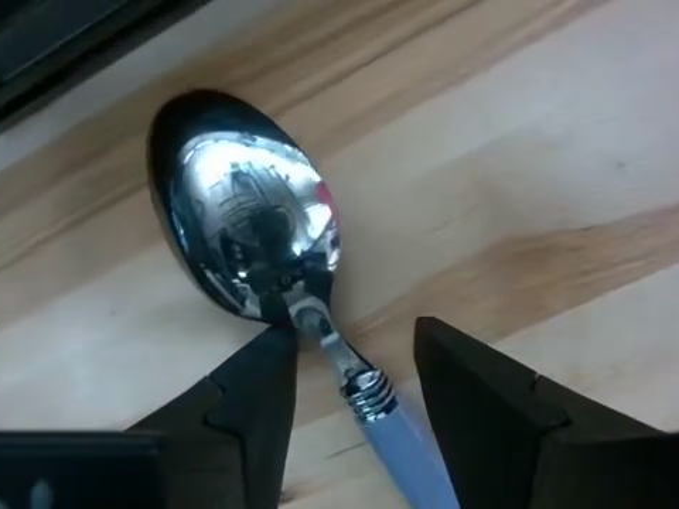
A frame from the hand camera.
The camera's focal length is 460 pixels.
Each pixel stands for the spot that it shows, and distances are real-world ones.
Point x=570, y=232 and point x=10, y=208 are eleven centimetres apart.
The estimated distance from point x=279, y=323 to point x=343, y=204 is three centimetres.
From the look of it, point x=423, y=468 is ten centimetres from the camera.
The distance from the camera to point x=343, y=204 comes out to nine centimetres.
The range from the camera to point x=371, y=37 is eight centimetres.
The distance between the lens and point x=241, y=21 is eight centimetres.
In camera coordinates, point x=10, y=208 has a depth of nine centimetres.
